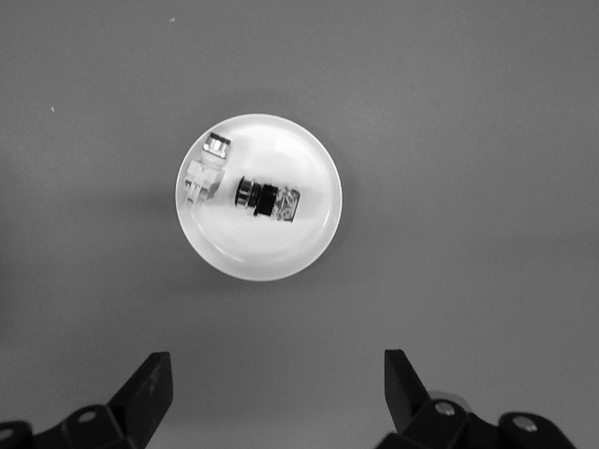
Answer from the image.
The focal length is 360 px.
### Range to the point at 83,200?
42.1 cm.

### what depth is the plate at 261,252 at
42.7 cm.

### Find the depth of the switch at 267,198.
38.5 cm.

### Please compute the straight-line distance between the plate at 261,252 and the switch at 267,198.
7.3 cm.

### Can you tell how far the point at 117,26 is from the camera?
38.4 cm.

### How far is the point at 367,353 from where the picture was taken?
44.9 cm.

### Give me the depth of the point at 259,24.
38.1 cm.

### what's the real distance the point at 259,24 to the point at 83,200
28.2 cm.

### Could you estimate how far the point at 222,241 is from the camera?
42.4 cm.

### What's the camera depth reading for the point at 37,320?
45.0 cm.

